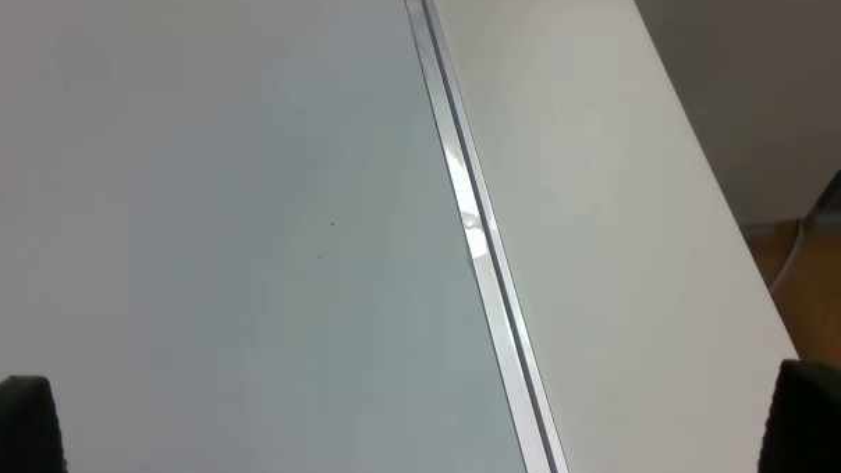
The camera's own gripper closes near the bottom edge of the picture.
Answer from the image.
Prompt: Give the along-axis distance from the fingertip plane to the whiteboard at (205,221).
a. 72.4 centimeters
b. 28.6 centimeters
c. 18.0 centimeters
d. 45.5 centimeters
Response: b

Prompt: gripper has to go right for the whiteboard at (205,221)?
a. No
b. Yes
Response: a

